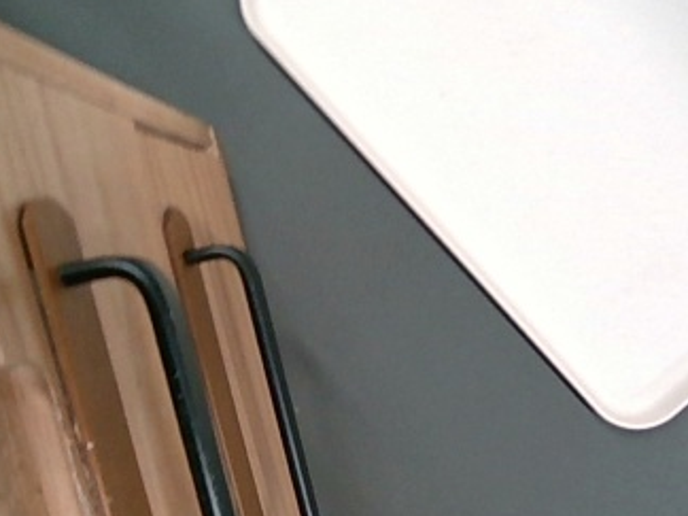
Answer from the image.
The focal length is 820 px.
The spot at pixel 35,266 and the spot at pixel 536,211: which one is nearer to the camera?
The spot at pixel 35,266.

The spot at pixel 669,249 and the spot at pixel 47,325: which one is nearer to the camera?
The spot at pixel 47,325.

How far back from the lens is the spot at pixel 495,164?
Roughly 20.1 in.

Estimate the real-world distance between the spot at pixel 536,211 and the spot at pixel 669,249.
Roughly 3.4 in.

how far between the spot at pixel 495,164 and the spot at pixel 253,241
Roughly 6.3 in.

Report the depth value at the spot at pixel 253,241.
Roughly 21.0 in.

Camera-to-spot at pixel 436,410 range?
Roughly 20.5 in.

